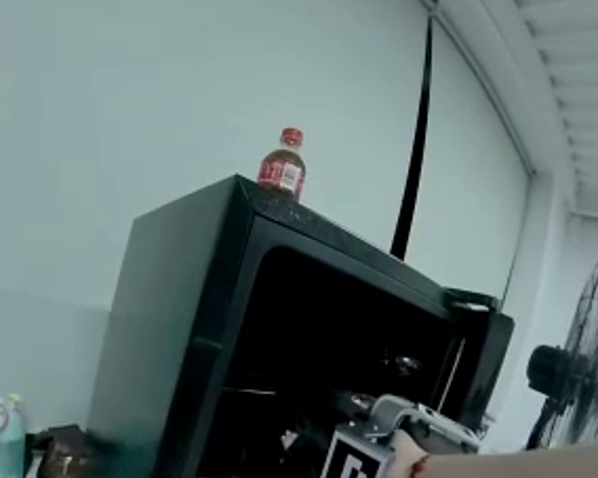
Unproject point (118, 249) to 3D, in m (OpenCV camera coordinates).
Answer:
(-0.396, 0.008, 0.644)

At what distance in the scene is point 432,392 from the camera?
0.398m

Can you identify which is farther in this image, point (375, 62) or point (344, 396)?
point (375, 62)

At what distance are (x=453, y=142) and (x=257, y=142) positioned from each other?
3.848ft

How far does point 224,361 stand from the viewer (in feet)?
0.661

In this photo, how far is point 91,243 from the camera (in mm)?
604

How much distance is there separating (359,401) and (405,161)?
1.215m

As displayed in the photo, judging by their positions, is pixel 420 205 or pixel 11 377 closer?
pixel 11 377

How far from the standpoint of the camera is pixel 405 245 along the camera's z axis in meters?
1.327

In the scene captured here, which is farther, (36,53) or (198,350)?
(36,53)

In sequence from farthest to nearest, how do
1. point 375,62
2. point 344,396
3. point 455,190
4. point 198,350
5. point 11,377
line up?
1. point 455,190
2. point 375,62
3. point 11,377
4. point 344,396
5. point 198,350

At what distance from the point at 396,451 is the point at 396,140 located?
1.269 m

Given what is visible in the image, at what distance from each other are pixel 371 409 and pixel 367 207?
98.2 centimetres

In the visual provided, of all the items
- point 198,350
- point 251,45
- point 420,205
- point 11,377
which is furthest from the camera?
point 420,205

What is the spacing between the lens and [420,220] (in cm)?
140.8

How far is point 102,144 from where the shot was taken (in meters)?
0.628

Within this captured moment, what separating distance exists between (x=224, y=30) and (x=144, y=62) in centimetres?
25.9

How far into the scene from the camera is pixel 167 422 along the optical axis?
180mm

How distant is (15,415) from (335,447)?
625 mm

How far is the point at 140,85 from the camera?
68.8 cm

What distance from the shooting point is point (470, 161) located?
5.847 feet

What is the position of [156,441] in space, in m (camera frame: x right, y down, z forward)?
(-0.096, 0.143, 0.180)

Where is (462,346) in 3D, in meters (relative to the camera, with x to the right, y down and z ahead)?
(0.224, 0.130, 0.413)
